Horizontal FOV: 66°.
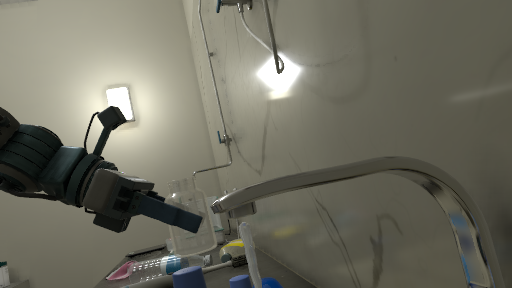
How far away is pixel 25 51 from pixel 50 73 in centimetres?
19.8

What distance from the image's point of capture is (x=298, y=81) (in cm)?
69.8

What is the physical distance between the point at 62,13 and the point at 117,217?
2.440m

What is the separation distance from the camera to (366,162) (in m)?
0.269

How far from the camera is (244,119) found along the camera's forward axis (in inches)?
49.63

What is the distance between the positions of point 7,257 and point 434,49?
8.315ft

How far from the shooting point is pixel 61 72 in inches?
94.66

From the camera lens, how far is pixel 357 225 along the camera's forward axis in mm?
574

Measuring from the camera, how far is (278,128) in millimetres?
887

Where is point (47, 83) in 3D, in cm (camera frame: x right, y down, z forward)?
(-126.1, -36.6, 238.1)

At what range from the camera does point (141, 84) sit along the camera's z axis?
8.138 ft

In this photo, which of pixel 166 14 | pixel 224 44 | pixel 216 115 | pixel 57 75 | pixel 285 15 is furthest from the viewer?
pixel 166 14

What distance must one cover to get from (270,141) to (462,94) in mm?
676

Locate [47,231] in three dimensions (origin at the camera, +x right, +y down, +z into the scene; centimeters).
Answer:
(-120.1, 50.4, 226.7)

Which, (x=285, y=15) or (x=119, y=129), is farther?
(x=119, y=129)

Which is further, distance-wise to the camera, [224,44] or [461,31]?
[224,44]

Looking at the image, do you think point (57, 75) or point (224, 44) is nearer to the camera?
point (224, 44)

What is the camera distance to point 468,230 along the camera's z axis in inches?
11.22

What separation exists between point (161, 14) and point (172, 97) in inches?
22.00

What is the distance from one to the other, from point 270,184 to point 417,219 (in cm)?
23.9

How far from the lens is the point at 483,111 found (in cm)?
30.4

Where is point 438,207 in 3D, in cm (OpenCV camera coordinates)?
(17.7, 6.2, 38.1)

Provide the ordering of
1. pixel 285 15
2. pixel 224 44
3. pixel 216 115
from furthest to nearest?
pixel 216 115
pixel 224 44
pixel 285 15
